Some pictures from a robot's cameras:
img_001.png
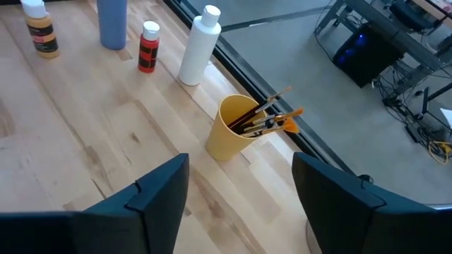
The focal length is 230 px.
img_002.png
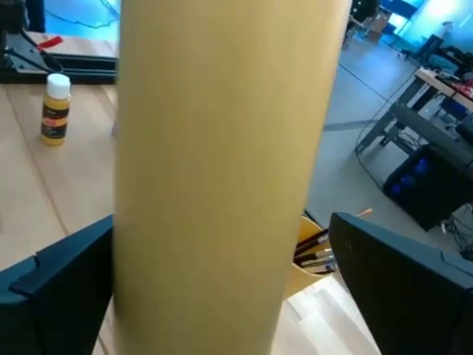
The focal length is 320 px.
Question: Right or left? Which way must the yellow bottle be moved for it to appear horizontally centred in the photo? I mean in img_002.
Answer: right

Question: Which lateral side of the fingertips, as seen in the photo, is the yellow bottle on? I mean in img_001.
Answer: left

